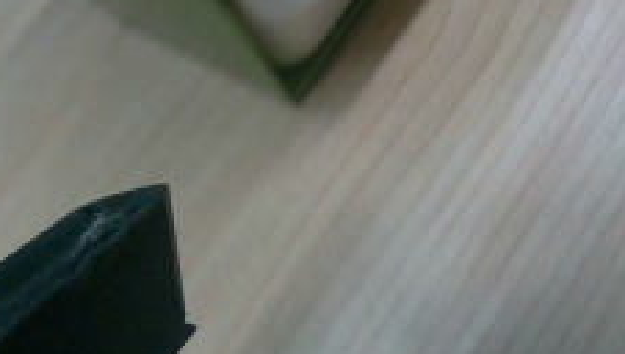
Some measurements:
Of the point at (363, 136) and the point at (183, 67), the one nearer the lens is the point at (363, 136).
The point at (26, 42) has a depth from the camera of 30.3 cm.
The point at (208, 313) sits 16.7 cm from the camera.
